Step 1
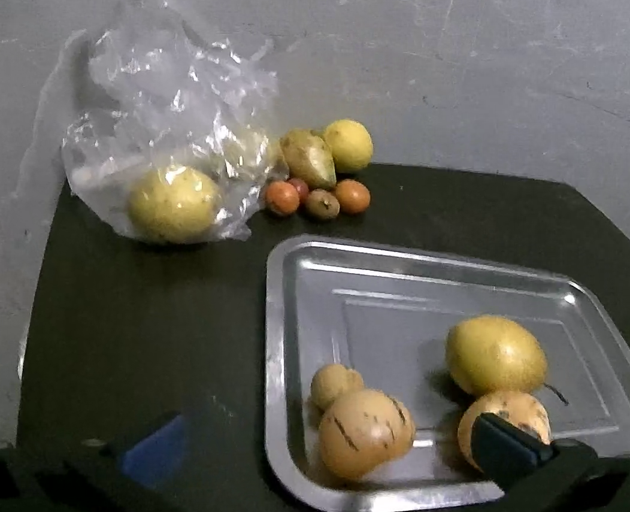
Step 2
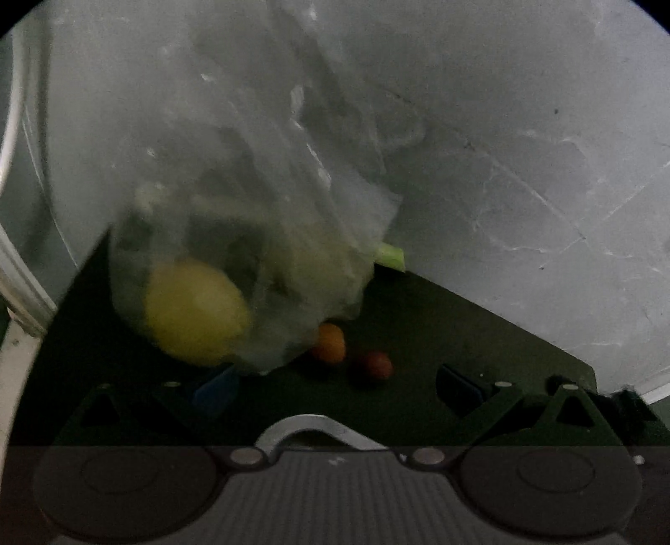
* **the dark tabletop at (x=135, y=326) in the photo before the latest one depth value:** 0.263 metres
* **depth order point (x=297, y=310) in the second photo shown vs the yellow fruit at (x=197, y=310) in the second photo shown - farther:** Point (x=297, y=310) in the second photo shown
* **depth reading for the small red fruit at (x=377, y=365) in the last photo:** 0.214 metres
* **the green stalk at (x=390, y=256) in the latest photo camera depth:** 0.273 metres
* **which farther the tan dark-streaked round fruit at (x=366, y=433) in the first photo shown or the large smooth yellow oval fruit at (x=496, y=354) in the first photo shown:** The large smooth yellow oval fruit
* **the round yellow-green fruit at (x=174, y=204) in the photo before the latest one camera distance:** 0.296 metres
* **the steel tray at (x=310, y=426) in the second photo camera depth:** 0.180 metres
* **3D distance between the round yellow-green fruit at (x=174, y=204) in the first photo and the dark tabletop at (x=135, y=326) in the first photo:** 0.086 metres
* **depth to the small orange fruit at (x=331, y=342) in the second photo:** 0.204 metres
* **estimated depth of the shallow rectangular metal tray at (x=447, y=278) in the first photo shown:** 0.350 metres
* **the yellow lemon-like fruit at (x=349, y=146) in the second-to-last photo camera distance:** 0.428 metres
